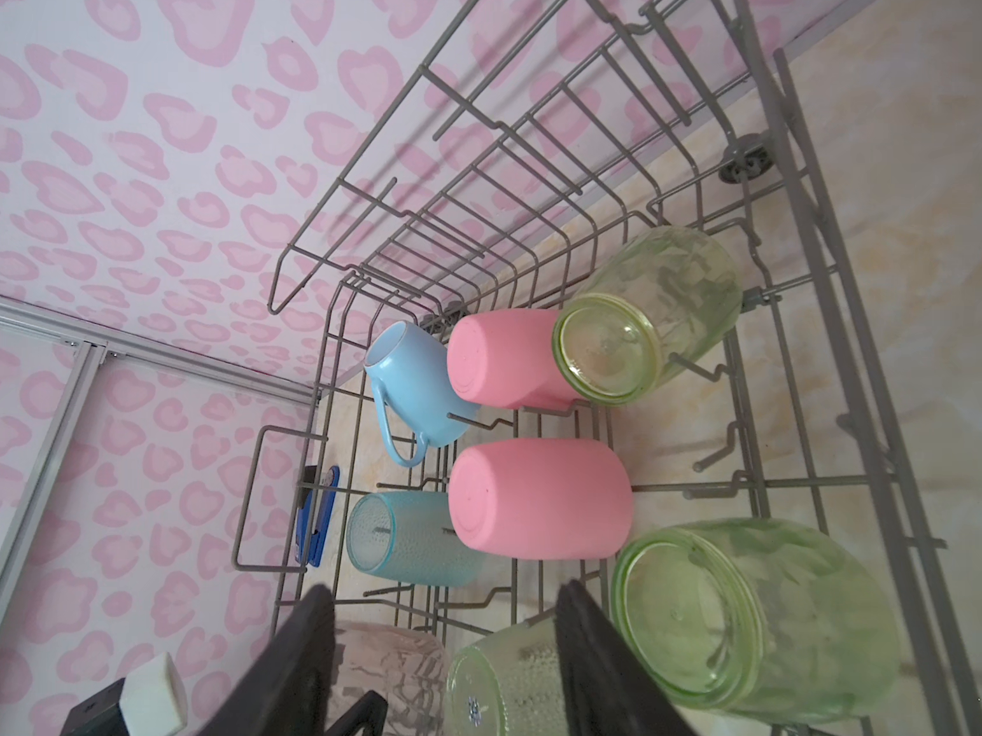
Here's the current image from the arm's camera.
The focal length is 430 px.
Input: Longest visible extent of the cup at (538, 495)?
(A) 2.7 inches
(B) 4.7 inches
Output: (B)
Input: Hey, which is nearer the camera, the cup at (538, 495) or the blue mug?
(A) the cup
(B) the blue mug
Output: (A)
